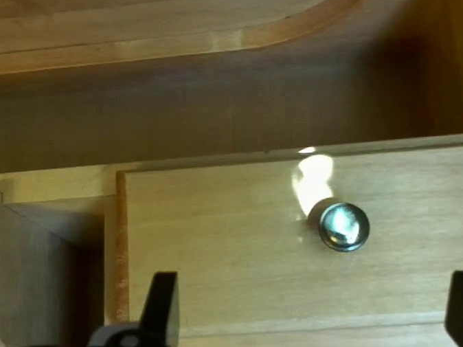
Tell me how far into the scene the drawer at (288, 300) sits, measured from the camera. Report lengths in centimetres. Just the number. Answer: 22.6
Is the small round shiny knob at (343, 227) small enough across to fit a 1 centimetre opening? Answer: No.
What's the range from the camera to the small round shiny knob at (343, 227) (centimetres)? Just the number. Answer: 21.9
